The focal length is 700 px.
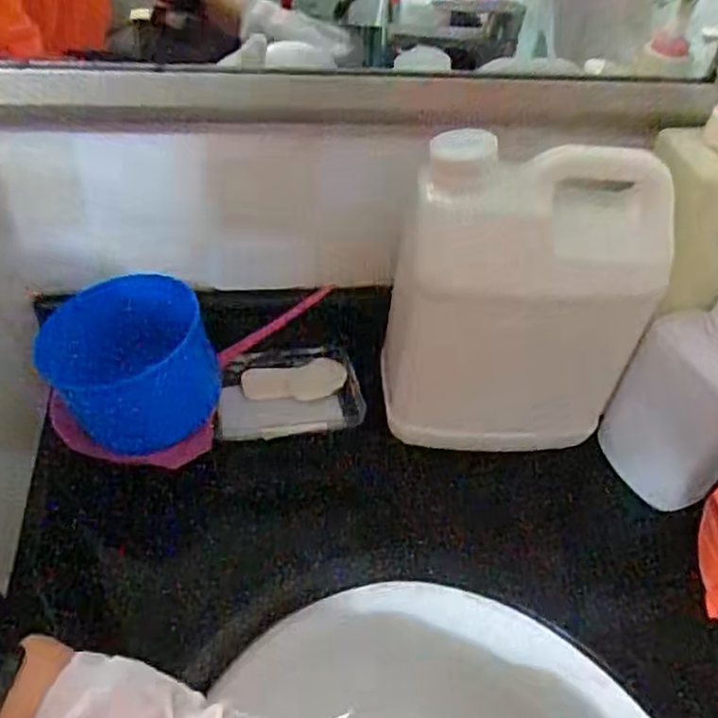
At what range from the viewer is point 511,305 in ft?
1.383

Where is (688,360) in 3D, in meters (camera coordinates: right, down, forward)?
(0.211, 0.001, 0.448)

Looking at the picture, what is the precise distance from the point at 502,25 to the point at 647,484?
560 millimetres

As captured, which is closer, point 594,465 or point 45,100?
point 45,100

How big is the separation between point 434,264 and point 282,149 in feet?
0.418

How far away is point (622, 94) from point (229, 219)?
0.276 metres

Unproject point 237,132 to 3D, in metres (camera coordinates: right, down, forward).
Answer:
(-0.076, -0.142, 0.439)

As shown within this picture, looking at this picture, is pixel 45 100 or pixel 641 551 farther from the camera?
pixel 641 551

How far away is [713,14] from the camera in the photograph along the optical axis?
18.32 inches

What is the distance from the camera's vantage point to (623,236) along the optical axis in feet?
1.362

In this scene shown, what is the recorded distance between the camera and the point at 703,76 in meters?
0.460

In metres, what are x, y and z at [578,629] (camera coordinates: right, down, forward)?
(0.160, 0.197, 0.508)

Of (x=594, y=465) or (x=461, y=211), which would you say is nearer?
(x=461, y=211)

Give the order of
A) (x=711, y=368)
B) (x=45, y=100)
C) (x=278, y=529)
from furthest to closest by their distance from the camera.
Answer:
(x=278, y=529), (x=711, y=368), (x=45, y=100)

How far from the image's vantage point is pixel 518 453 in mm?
524

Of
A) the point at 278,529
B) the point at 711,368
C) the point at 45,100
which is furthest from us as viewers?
the point at 278,529

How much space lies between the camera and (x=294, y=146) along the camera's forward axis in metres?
0.456

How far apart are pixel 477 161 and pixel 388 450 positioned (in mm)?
228

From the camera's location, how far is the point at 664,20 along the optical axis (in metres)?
0.495

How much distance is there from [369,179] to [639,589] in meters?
0.358

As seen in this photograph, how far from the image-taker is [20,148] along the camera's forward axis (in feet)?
1.391

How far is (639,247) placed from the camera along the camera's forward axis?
41.5 centimetres

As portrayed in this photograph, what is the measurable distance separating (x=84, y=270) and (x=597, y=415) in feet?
1.252
